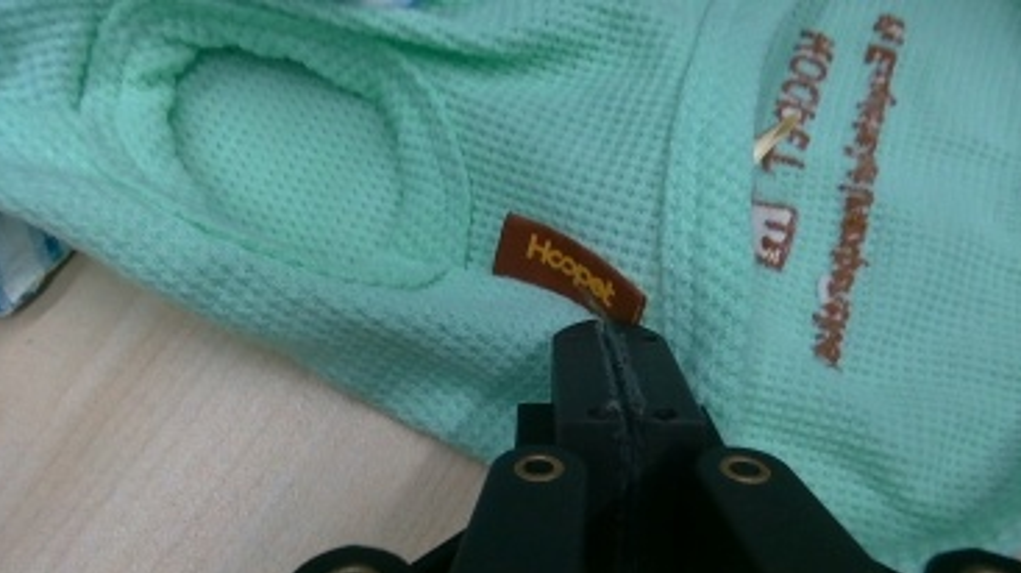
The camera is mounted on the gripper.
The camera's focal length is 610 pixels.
I'd like the distance from the camera to the brown label located at <541, 257>. Use inches. Number only.
Answer: 3.9
How far does the camera sit from the green fabric? Use inches. Number only.
Answer: 4.2
Determine the length of the brown label located at <541, 257>. Use inches. Number only.
Answer: 1.0
